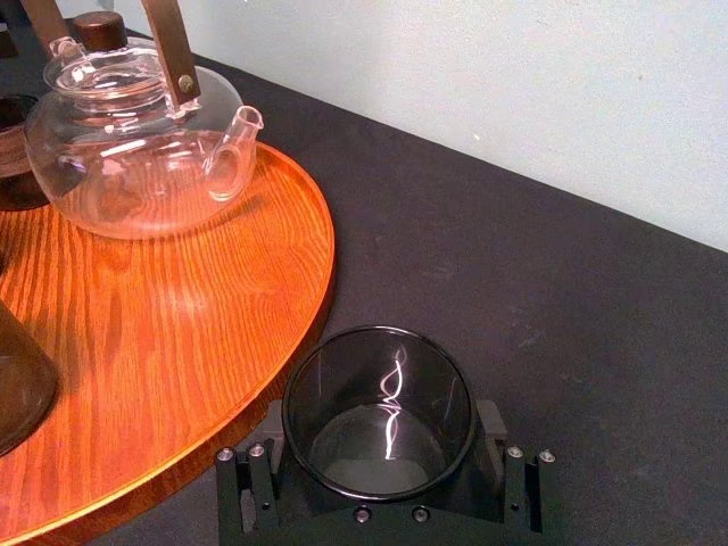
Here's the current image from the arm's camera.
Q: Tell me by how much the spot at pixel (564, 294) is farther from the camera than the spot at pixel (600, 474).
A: 7.6 centimeters
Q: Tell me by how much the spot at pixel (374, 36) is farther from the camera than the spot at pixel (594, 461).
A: 19.4 centimeters
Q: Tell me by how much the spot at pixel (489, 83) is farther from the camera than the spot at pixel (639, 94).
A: 5.9 centimeters
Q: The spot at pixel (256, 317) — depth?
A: 25.2 centimeters
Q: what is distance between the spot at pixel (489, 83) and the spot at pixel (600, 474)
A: 28.1 centimeters
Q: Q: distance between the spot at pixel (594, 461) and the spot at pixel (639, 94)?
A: 23.0 centimeters
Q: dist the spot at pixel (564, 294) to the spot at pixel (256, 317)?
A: 18.1 centimeters
